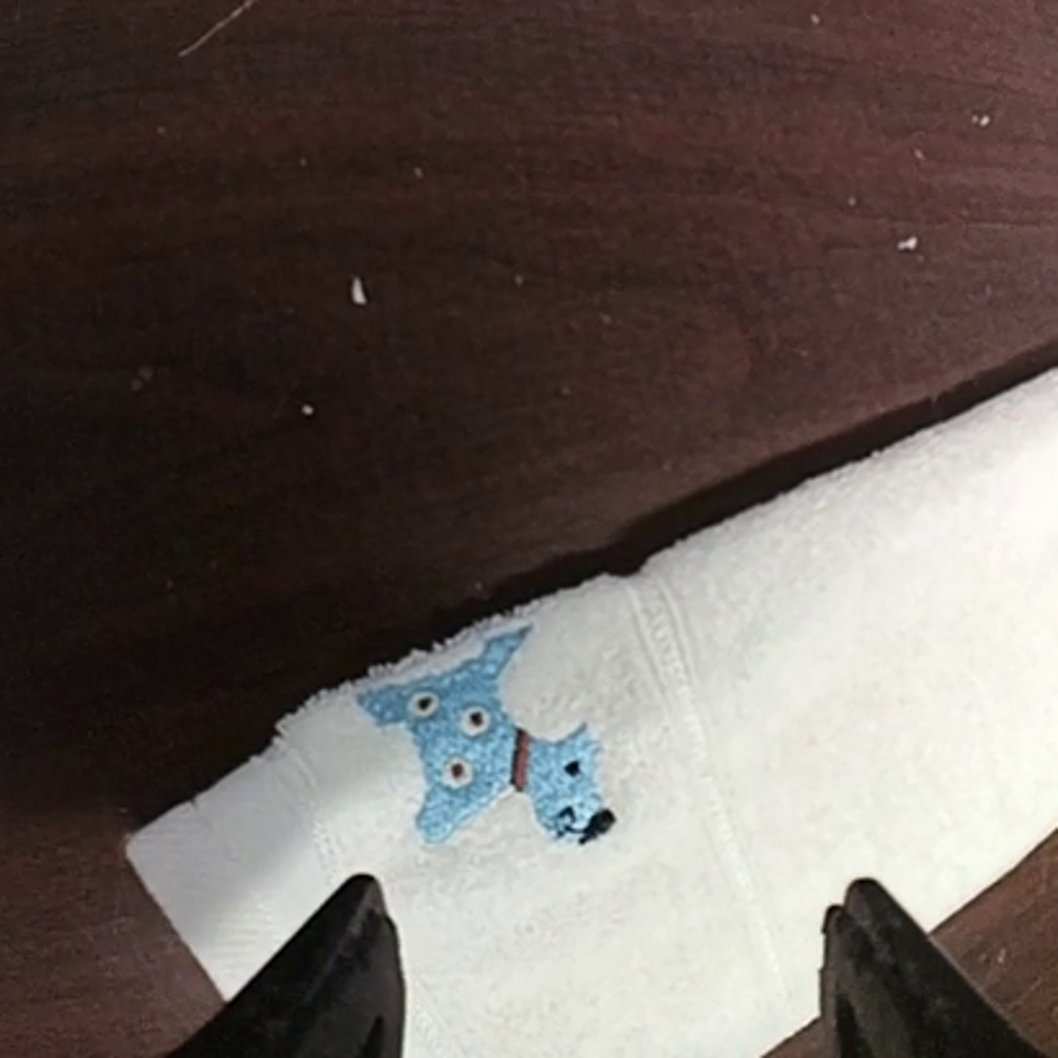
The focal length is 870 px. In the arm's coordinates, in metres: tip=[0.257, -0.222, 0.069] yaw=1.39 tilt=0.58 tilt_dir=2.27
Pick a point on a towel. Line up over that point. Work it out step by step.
Towel: pixel (612, 798)
Spot straight below the gripper: (483, 776)
Error right in the image: about 0.025 m
Error up in the image: about -0.008 m
Image right, in the arm's axes = (cos(yaw), sin(yaw)) = (cos(1.39), sin(1.39)) = (0.180, 0.984)
Image up, in the arm's axes = (-sin(yaw), cos(yaw)) = (-0.984, 0.180)
Move = error right * image right + error up * image up = 0.025 * (0.180, 0.984) + (-0.008) * (-0.984, 0.180) = (0.012, 0.023) m
New position = tip + move = (0.257, -0.222) + (0.012, 0.023) = (0.269, -0.199) m
Distance to move = sqrt(0.012^2 + 0.023^2) = 0.026 m
Lined up before the move (within 0.02 m)? 0.026 >= 0.02, so no
